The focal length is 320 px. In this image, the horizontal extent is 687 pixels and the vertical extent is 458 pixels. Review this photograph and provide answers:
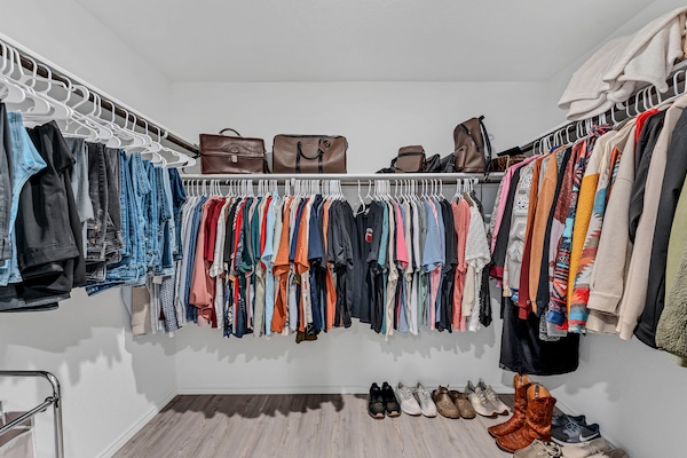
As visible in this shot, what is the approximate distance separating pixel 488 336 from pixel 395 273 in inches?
42.8

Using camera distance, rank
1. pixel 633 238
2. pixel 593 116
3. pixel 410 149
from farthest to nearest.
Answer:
pixel 410 149, pixel 593 116, pixel 633 238

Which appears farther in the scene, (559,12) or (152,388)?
(152,388)

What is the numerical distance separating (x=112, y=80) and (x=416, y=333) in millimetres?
2455

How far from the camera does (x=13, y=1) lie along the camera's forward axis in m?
1.41

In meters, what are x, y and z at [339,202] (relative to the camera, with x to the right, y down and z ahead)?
(-0.02, -0.17, 2.07)

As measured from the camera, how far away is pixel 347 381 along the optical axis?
250cm

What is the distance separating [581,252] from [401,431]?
1.55 meters

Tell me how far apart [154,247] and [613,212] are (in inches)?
77.1

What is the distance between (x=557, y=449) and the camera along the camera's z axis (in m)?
1.72

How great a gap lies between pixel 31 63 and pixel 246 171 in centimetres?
118

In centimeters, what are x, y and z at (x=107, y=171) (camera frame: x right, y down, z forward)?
(-94, -23, 129)

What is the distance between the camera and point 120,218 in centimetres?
133

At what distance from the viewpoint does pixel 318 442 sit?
75.8 inches

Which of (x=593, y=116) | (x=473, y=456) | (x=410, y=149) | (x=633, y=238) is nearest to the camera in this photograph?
(x=633, y=238)

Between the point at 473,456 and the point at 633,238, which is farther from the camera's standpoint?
the point at 473,456

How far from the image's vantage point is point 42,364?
4.82 feet

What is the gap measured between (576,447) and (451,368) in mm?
881

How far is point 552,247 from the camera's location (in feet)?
4.47

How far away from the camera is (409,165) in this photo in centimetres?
222

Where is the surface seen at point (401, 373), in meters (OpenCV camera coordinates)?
(0.46, 1.14, 2.50)

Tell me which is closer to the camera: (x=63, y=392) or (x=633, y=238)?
(x=633, y=238)

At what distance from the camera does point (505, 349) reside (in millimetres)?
2000
